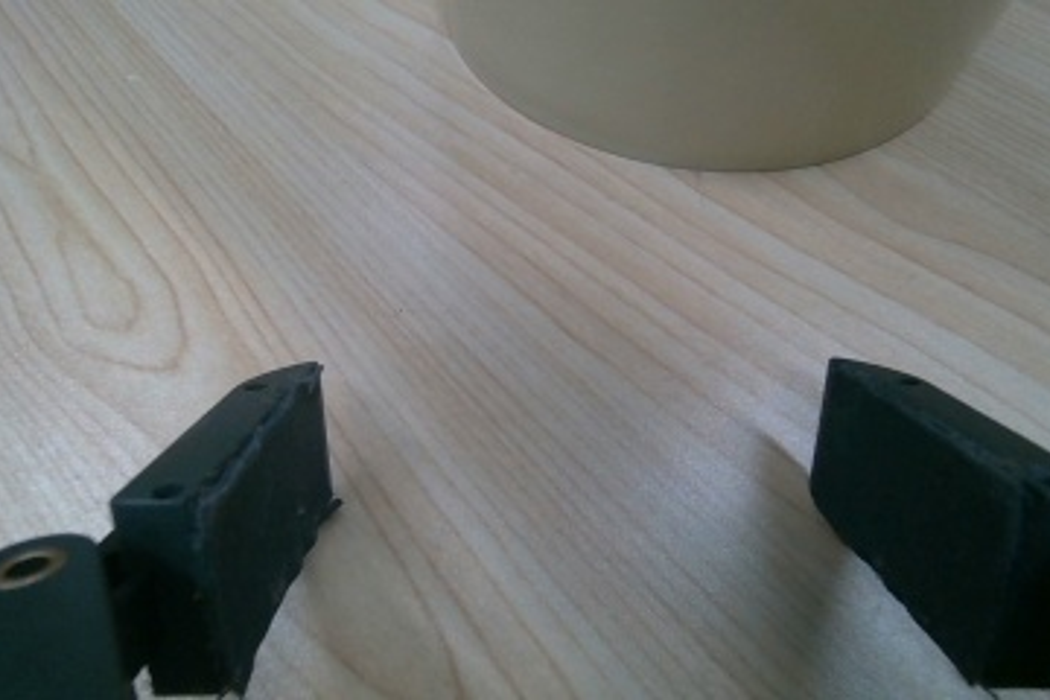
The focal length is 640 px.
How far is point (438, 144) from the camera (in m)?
0.139
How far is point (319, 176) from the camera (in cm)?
13.5
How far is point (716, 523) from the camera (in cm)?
9.9
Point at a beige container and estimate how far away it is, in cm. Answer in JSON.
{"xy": [689, 83], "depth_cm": 11.7}
